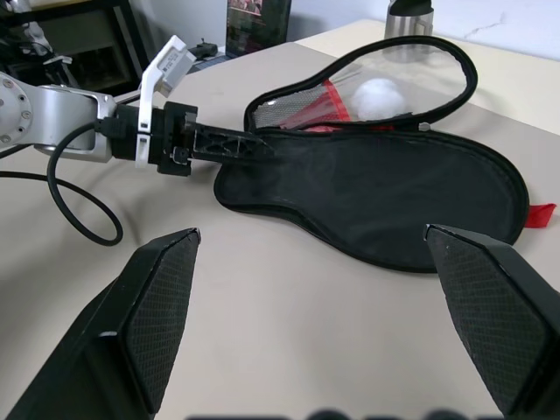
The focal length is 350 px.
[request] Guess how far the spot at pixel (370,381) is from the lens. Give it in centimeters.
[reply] It's about 19.7 centimeters away.
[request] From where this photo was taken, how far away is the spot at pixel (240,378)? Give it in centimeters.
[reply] Somewhere near 21.1 centimeters.
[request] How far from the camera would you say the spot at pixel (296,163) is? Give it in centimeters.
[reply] Around 35.5 centimeters.
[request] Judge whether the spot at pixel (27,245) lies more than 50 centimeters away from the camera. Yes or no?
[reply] no
